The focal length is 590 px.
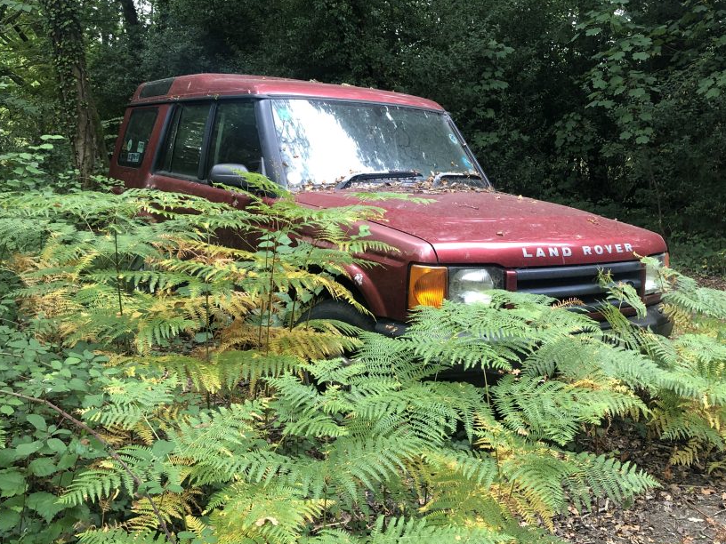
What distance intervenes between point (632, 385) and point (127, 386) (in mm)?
2547

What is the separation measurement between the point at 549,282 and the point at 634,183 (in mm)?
8776

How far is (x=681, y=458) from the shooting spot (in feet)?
10.7

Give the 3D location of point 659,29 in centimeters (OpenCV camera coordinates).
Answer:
(446, -365, 887)

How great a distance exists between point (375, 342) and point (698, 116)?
9263 mm

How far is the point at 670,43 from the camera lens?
9.92 meters

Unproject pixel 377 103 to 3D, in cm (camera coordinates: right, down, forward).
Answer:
(12, -134, 465)

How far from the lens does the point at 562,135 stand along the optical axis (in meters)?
11.2

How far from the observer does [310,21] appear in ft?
37.8

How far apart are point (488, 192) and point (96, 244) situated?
2.83 meters

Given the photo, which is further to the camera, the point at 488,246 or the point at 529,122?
the point at 529,122

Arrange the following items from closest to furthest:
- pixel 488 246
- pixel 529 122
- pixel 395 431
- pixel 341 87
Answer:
pixel 395 431, pixel 488 246, pixel 341 87, pixel 529 122

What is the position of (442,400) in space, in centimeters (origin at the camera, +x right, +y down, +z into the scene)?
(30, 49, 225)

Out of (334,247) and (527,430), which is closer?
(527,430)

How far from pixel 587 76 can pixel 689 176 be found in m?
2.48

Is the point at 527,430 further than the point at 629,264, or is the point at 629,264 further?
the point at 629,264

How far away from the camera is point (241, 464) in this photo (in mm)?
1915

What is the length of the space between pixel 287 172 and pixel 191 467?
229 cm

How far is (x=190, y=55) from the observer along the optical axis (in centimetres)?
1374

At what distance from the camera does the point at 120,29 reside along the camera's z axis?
16.3 meters

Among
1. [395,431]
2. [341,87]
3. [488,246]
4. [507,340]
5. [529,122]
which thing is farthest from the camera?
[529,122]

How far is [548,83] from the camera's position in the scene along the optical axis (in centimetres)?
1170

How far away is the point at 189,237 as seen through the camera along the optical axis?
3.08 m
